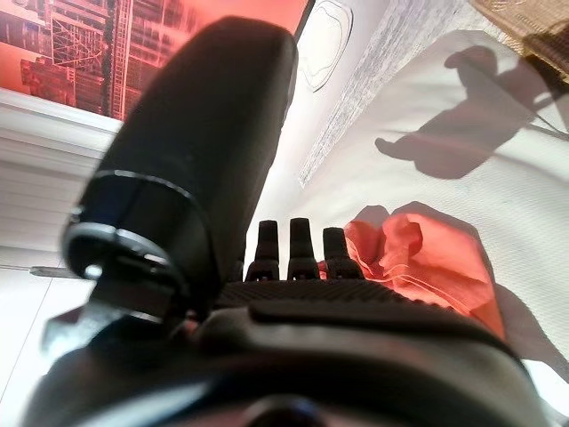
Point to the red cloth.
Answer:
[428, 267]

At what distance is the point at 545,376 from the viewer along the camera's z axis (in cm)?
21.5
